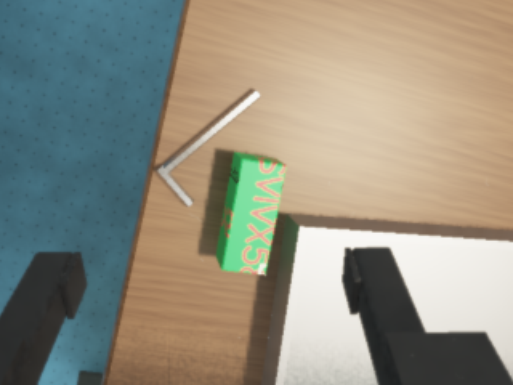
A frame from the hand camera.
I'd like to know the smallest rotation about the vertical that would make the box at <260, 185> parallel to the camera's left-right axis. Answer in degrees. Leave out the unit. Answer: 79
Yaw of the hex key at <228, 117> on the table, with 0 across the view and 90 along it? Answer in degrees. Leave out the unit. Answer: 38
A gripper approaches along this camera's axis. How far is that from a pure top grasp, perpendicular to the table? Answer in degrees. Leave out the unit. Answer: 18
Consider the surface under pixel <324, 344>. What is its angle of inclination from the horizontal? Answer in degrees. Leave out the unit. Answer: 0
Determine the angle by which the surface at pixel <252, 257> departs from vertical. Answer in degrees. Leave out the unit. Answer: 90
